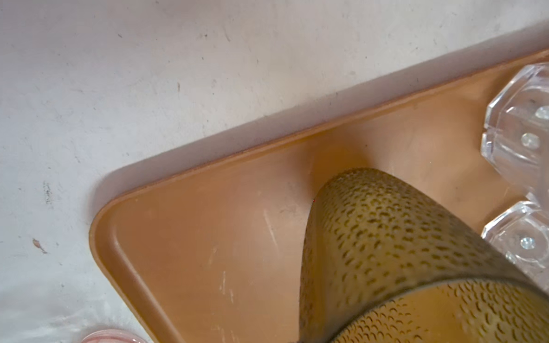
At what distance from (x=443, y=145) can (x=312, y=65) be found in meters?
0.088

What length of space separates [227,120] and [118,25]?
2.40 inches

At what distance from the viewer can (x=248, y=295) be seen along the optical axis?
0.214 m

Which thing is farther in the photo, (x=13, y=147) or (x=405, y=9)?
(x=13, y=147)

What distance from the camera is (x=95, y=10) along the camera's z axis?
0.149 metres

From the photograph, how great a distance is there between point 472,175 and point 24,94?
0.800 feet

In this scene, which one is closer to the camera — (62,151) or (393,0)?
(393,0)

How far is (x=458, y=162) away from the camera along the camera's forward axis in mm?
178

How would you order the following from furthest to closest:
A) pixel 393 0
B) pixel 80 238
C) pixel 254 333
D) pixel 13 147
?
pixel 254 333
pixel 80 238
pixel 13 147
pixel 393 0

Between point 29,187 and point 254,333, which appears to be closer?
point 29,187

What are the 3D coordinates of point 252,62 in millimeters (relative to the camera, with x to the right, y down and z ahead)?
(-10, -50, 157)

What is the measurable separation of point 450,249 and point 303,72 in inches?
4.30

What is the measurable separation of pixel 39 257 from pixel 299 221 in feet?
0.521

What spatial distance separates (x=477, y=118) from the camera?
168 millimetres

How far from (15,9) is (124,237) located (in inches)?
4.44

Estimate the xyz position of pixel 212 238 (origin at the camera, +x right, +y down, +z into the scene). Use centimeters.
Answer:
(-3.7, 3.9, 19.4)

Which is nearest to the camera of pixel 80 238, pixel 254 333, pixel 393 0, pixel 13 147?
pixel 393 0

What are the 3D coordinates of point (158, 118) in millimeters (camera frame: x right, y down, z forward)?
(-58, -25, 168)

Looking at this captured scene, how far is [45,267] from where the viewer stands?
20.3cm

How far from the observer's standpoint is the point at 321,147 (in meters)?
0.172

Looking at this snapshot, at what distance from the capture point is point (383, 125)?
0.169 meters

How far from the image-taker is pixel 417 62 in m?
0.158

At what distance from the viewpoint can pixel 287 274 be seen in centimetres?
20.7
